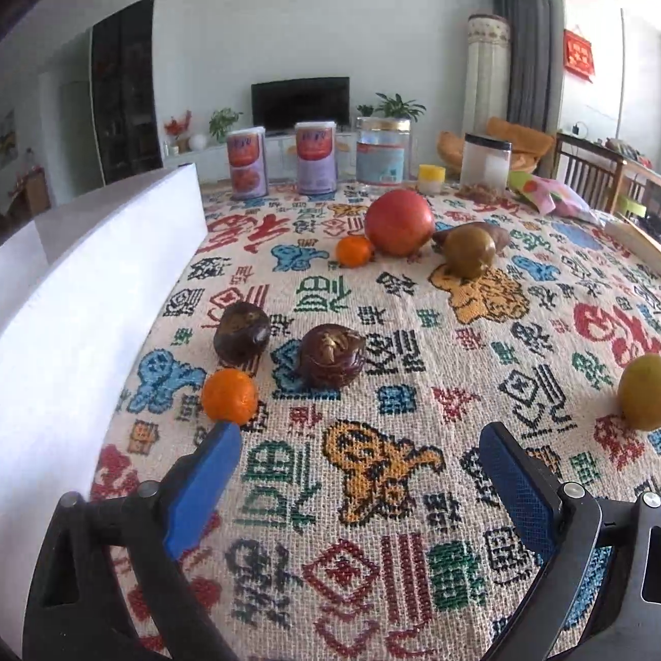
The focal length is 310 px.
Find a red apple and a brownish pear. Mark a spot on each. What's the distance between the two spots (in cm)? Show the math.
Red apple: pixel (399, 222), depth ≈ 27.1 cm
Brownish pear: pixel (469, 251), depth ≈ 25.7 cm
Offset in the image plane ≈ 6.7 cm
Depth offset = 27.1 − 25.7 = 1.4 cm
Distance = √(offset in the image plane² + depth offset²) = √(6.7² + 1.4²) = 6.8 cm
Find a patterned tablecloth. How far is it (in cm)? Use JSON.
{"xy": [388, 488], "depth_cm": 13.8}
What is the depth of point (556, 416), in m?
0.164
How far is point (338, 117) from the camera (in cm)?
229.0
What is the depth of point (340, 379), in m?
0.173
